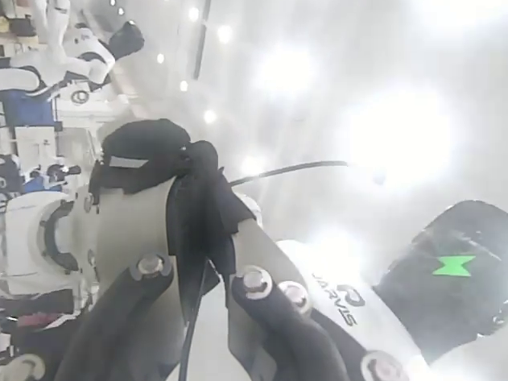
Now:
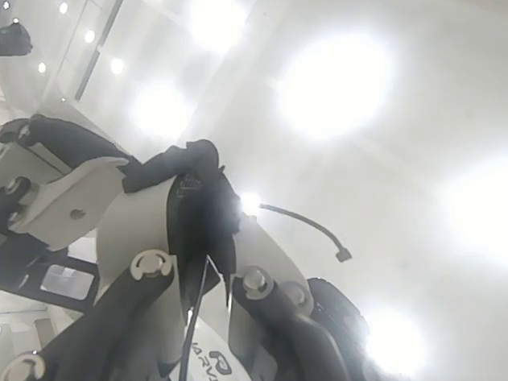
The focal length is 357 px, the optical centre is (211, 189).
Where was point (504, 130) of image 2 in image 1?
out of view
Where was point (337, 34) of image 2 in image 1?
out of view
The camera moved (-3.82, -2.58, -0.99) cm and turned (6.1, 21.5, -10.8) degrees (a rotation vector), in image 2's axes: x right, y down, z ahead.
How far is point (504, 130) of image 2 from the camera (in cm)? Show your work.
Same point in image 1: out of view, so can't triangulate
Estimated depth ≈ 341.8 cm
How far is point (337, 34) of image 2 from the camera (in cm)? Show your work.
Same point in image 1: out of view, so can't triangulate
Estimated depth ≈ 418.7 cm
